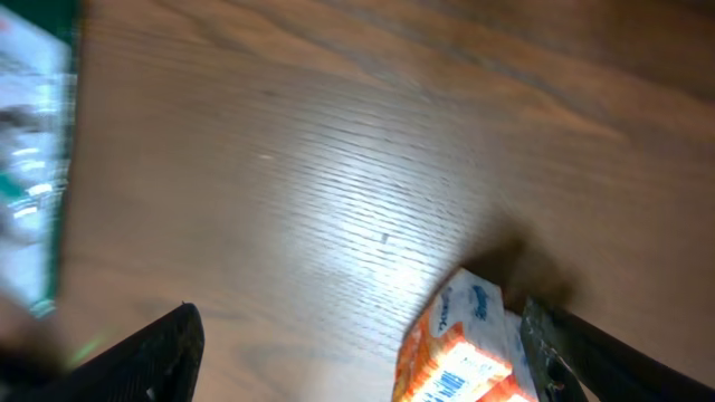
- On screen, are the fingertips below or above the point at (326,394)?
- Above.
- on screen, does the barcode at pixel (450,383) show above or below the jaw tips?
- Below.
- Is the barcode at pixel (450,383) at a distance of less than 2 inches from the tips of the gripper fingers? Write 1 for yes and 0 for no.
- 0
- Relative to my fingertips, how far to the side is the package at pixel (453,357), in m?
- Right 0.041 meters.
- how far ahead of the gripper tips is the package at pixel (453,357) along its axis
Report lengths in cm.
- 3.8 centimeters.
